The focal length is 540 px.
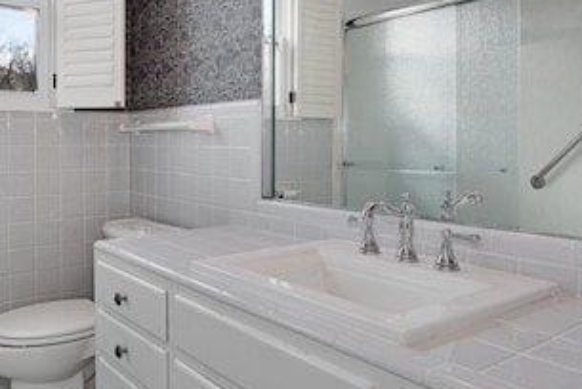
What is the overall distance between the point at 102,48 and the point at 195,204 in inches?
33.6

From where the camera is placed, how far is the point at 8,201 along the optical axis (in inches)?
93.1

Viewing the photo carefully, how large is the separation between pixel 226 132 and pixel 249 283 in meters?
1.05

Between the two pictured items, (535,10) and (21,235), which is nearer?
(535,10)

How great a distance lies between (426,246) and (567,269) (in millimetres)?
337

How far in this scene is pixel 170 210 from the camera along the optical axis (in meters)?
2.45

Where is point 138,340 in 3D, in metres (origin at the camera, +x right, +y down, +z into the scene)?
(-0.43, 0.40, 1.51)

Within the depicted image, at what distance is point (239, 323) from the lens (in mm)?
1155

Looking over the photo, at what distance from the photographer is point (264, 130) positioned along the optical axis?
196 cm

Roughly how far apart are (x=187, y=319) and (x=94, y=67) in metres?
1.53

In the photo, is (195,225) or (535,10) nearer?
(535,10)

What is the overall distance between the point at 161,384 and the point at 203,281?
356 mm

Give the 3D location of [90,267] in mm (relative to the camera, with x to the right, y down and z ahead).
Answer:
(-1014, 364, 2650)

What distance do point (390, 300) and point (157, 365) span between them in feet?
2.04

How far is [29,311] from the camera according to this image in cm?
215

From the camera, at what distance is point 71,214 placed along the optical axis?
8.45 ft

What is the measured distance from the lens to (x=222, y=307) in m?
1.20

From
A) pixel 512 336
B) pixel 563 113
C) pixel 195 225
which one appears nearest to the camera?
pixel 512 336

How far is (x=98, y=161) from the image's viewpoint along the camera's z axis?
2.63 metres

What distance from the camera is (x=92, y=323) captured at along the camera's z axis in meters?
2.07

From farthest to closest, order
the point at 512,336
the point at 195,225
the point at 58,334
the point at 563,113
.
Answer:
1. the point at 195,225
2. the point at 58,334
3. the point at 563,113
4. the point at 512,336

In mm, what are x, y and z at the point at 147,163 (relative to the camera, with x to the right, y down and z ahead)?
(-712, -159, 2583)

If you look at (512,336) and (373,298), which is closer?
(512,336)
